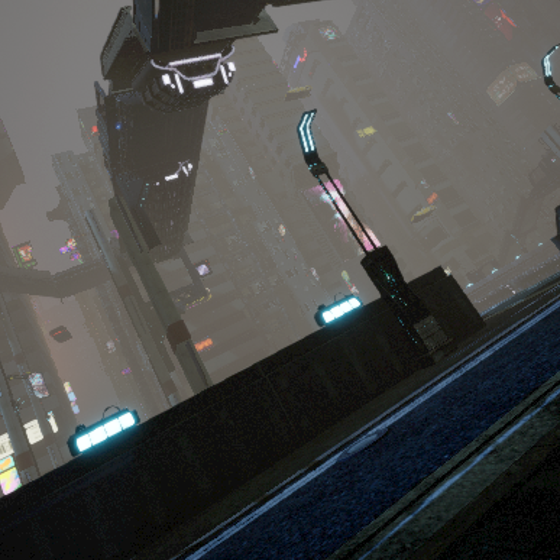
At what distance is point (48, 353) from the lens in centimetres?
7034

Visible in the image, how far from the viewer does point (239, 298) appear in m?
66.1

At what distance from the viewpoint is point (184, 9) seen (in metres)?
14.9

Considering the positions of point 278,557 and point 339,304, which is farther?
point 339,304

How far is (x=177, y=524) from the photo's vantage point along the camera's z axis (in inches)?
351

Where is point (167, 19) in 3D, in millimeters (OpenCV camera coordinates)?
(-3782, -8735, 14937)

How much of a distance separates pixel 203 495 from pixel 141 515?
1.14 meters

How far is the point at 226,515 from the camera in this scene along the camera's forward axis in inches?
274

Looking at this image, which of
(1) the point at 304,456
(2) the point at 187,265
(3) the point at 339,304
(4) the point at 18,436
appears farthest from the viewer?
(2) the point at 187,265

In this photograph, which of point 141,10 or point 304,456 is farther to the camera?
point 141,10

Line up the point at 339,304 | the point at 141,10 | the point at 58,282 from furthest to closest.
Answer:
the point at 58,282
the point at 141,10
the point at 339,304

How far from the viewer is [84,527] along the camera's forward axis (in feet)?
28.1

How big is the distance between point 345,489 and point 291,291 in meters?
68.6

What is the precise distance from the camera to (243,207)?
7567 centimetres

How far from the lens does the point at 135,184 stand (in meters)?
27.0

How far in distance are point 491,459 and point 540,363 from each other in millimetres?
2110

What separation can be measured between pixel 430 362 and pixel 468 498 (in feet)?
27.9

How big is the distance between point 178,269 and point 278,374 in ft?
188

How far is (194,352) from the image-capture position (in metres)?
23.6

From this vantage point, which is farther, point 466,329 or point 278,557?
point 466,329

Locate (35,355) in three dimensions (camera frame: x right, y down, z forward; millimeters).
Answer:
(-30213, 9100, 58780)

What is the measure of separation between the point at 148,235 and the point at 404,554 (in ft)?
82.4

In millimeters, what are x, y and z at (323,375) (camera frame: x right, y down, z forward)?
(990, 2137, 10708)
